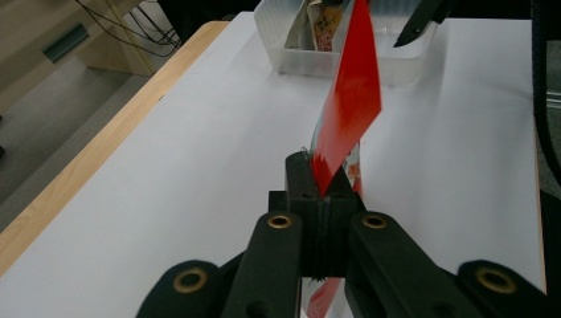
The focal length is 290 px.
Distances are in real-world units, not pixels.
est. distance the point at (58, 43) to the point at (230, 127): 125.7 cm
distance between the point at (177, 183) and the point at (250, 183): 9.4 cm
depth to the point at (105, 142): 45.3 cm
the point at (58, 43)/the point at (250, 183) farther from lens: the point at (58, 43)
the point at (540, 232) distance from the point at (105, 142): 55.2 cm
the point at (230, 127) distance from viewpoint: 39.3 cm
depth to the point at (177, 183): 35.3 cm
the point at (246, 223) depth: 30.5 cm
